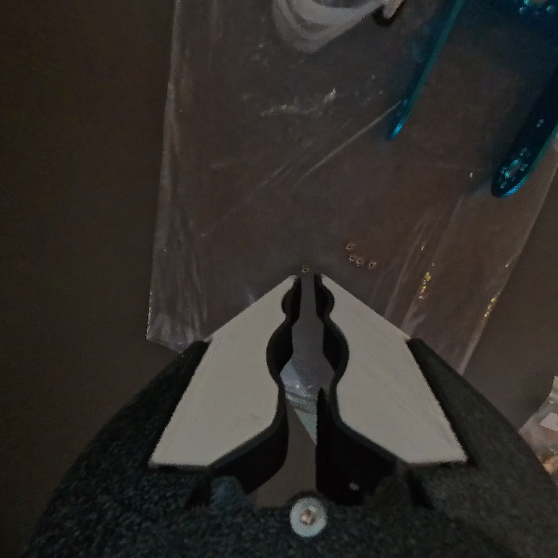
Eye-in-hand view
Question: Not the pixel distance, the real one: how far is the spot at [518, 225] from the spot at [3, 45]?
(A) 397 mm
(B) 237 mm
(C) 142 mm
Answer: B

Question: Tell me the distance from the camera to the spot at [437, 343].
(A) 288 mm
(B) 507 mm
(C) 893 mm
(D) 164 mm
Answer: D

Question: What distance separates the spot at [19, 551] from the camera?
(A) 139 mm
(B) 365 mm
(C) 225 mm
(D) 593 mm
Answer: C

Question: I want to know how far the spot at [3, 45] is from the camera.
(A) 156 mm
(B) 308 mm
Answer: A

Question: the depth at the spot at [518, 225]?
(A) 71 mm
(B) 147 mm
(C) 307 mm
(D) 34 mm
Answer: B

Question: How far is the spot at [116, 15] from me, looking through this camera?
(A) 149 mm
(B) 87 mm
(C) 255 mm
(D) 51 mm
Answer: A

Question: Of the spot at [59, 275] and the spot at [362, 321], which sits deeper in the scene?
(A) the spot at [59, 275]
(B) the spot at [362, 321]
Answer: A

